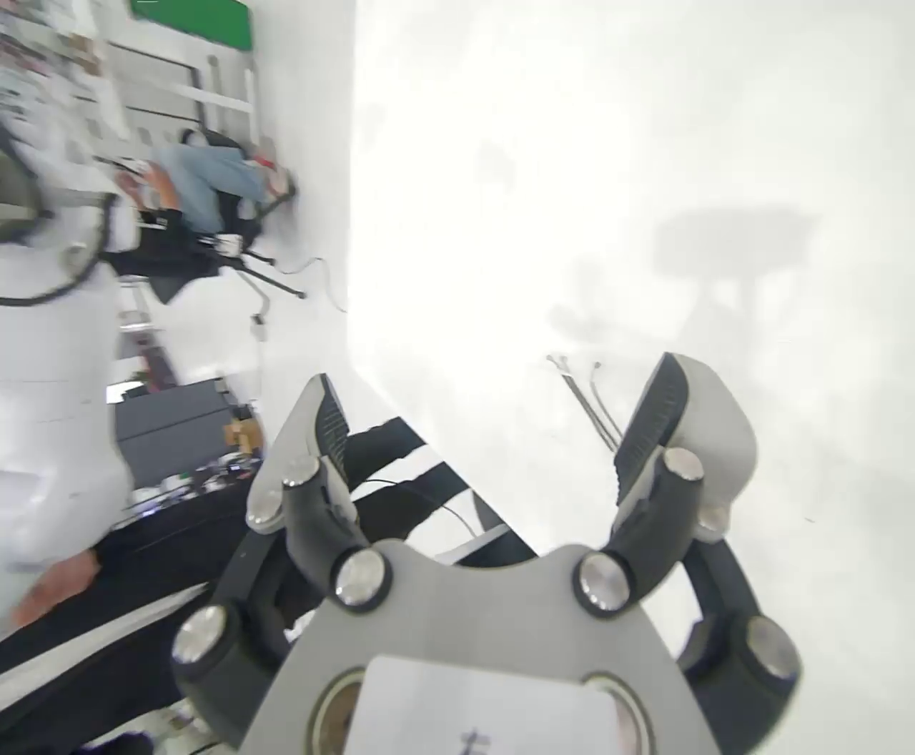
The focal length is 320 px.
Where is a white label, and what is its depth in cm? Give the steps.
Position in the image: (414, 706)
Endpoints: (357, 705), (614, 705)
Apparent span = 614 − 357 = 257 px
Physical span ≈ 3.5 cm
Depth = focal length × physical span / apparent span = 320 × 3.5 / 257 = 4.4 cm
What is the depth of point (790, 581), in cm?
21.0
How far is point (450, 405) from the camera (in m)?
0.402
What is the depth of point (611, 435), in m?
0.269
